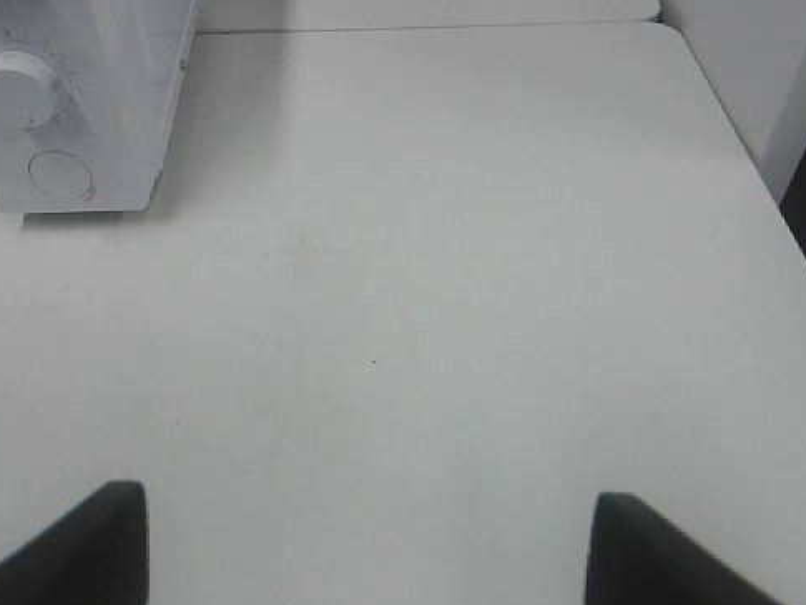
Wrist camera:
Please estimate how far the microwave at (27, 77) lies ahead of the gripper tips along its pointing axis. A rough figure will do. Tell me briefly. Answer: Close to 344 mm.
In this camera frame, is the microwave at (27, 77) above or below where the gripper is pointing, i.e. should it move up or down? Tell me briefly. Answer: Up.
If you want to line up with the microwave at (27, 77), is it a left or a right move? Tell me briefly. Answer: The answer is left.
